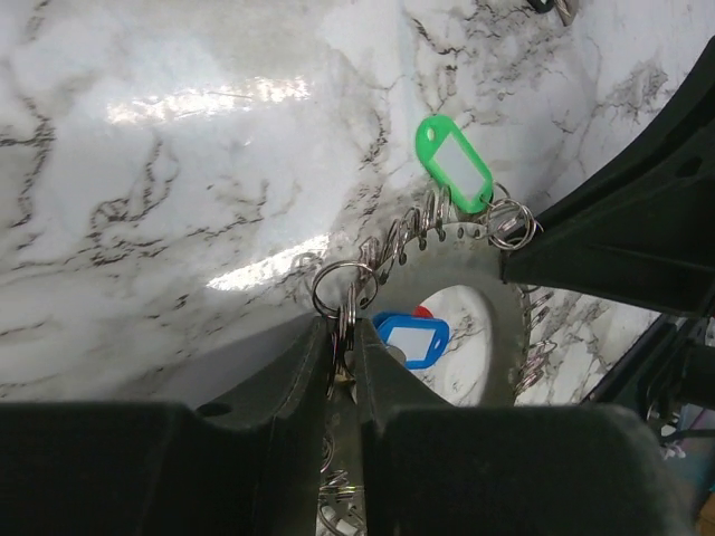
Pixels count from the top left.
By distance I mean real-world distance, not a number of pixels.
**Question:** Tell me the distance between pixel (40, 64) and pixel (518, 48).
**Answer:** about 195 millimetres

**Question:** Compute the depth of pixel (518, 48) in camera coordinates.
**Answer:** about 208 millimetres

**Question:** What's the camera depth reading for pixel (289, 165)?
**Answer:** about 138 millimetres

**Question:** How far are pixel (289, 165) and pixel (398, 42) from each other?
**Answer:** about 66 millimetres

